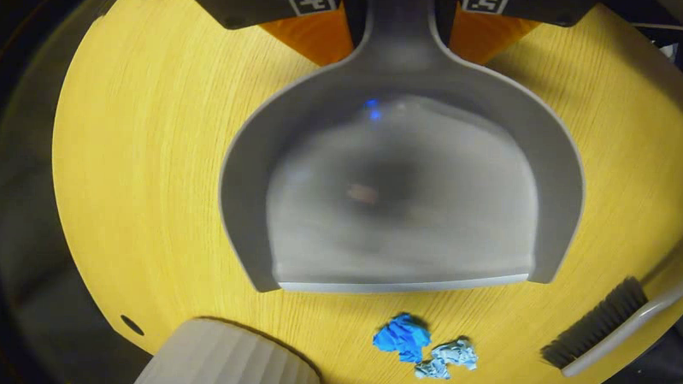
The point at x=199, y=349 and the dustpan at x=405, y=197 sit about 247 mm from each other.
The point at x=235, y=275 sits 218 mm from the camera.
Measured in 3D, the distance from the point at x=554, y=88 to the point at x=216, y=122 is 224 mm.
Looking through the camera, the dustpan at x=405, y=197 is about 160 mm away.
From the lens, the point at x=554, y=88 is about 122 mm away.
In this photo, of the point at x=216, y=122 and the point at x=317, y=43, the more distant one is the point at x=216, y=122.
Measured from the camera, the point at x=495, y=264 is 158 mm away.
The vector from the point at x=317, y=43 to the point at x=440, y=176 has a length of 107 mm.
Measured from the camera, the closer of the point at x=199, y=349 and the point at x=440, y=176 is the point at x=440, y=176.
